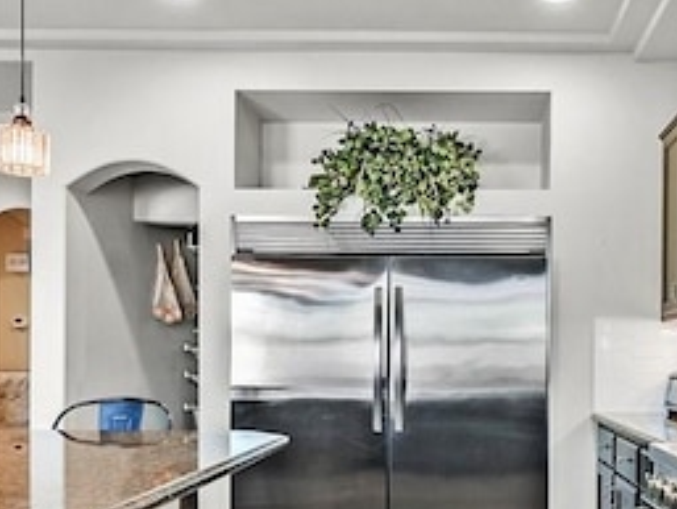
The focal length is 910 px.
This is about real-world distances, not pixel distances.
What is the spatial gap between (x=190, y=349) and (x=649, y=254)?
330 centimetres

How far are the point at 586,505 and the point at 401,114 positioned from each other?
7.67ft

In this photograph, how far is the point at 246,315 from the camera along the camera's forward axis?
443cm

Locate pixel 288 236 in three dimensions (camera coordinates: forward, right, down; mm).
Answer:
(4439, -221, -75)

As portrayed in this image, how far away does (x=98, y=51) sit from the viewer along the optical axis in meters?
4.97

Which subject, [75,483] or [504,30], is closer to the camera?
[75,483]

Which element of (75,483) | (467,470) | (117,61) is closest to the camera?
(75,483)

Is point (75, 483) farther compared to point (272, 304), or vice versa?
point (272, 304)

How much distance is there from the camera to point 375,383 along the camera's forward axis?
4275 millimetres

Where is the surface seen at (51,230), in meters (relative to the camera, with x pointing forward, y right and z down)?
(4.98, -1.45, -0.10)

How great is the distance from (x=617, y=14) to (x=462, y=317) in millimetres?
1544

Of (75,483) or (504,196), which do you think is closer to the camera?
(75,483)

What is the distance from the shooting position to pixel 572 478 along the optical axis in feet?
14.3

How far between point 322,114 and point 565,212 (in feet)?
4.88

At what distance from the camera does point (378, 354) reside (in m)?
4.29

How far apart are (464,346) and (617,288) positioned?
88cm

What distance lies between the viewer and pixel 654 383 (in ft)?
14.3

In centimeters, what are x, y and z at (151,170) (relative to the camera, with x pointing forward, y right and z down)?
(510, -96, -42)

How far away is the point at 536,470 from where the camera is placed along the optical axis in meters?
4.17

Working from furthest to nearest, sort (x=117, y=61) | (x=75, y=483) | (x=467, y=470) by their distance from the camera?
(x=117, y=61) → (x=467, y=470) → (x=75, y=483)

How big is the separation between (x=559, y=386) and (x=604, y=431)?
408 millimetres

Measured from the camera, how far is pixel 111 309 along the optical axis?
5.55 m

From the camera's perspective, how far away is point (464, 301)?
4272 millimetres
